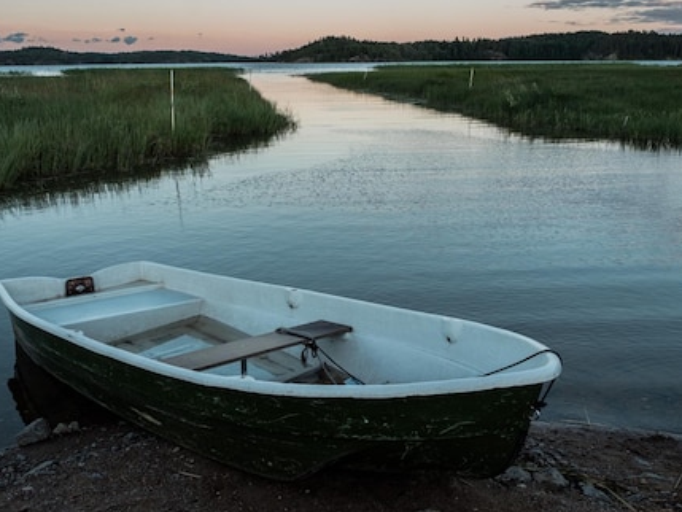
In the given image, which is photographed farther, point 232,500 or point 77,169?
point 77,169

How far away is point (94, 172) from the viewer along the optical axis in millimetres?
17407

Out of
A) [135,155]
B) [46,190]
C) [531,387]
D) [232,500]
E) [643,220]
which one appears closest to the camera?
[531,387]

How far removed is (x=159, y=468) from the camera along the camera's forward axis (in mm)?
4902

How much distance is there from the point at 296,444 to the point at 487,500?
122cm

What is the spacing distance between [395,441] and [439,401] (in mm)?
366

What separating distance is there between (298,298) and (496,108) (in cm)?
2854

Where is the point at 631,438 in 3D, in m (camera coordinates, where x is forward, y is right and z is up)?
(5.25, 2.14, -1.33)

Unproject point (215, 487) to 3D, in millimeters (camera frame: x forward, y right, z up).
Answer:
(4600, -809, -1489)

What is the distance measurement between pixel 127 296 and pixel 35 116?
505 inches

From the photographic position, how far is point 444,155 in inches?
823

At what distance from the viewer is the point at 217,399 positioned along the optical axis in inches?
167

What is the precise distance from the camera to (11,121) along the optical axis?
1750 centimetres

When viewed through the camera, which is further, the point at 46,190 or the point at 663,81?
the point at 663,81

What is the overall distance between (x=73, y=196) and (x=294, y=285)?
7.79 metres

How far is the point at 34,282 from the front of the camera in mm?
7019

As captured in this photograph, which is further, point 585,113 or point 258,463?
point 585,113

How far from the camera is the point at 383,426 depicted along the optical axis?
3.80 metres

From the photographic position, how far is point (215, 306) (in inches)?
265

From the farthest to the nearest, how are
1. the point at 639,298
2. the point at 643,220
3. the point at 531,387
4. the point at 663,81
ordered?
the point at 663,81 → the point at 643,220 → the point at 639,298 → the point at 531,387

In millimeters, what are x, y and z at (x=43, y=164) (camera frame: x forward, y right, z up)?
(16401, -6881, 2118)

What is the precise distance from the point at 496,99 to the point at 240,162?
17939 mm

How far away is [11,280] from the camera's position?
6.97m
